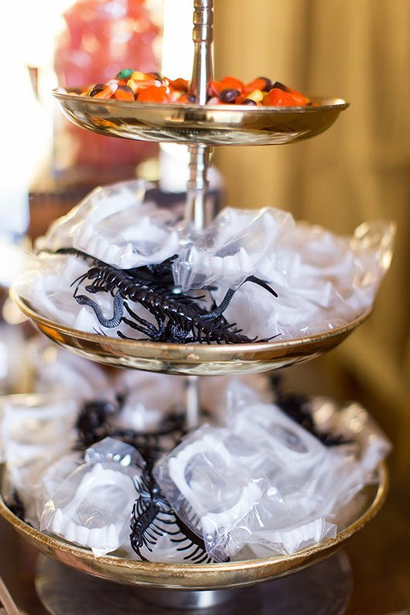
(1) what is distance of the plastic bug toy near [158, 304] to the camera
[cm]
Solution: 68.6 centimetres
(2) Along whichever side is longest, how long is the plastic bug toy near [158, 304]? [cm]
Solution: 15.0 centimetres
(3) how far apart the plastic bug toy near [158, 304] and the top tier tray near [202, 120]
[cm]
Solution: 12.3 centimetres
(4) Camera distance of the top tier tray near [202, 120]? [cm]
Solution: 65.5 centimetres
